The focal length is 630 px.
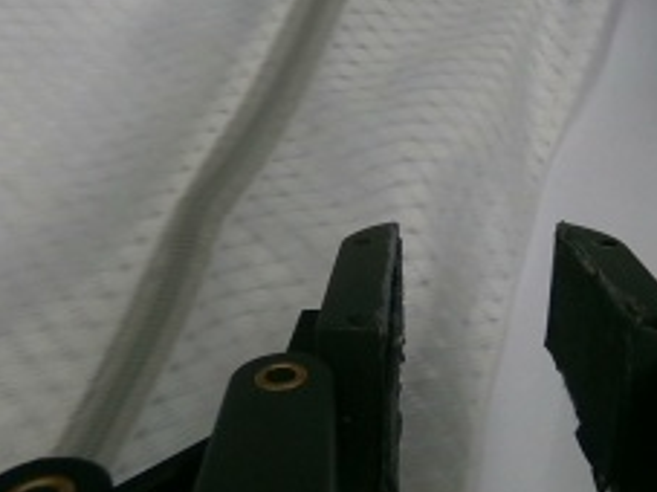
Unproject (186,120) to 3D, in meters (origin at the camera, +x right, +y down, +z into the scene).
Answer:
(-0.038, -0.034, 0.178)

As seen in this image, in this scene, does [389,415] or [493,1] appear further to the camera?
[493,1]

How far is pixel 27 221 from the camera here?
0.16m

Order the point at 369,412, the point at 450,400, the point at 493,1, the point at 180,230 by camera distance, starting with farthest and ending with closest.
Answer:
the point at 493,1
the point at 180,230
the point at 450,400
the point at 369,412

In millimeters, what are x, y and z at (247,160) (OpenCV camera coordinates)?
(-21, -23, 172)

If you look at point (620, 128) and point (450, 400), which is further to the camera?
point (620, 128)

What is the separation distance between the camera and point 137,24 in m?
0.20

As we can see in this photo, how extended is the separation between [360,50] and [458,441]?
12.1 cm

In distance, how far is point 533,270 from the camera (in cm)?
15.7

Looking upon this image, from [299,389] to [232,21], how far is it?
0.510ft

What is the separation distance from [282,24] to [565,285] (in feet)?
0.45

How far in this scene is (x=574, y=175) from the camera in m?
0.17

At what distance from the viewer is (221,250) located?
0.517 ft

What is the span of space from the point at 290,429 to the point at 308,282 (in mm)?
84

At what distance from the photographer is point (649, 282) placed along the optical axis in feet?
0.26

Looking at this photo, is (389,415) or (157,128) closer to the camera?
(389,415)

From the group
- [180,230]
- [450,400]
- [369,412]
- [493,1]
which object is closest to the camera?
[369,412]

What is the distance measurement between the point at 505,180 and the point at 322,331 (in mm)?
106

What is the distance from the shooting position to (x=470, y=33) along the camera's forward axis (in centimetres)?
19.8

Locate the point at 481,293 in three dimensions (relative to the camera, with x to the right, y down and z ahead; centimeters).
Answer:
(3.6, 1.1, 14.5)

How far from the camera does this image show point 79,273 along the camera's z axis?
0.15m

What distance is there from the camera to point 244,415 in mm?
67

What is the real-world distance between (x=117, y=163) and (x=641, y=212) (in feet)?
0.47
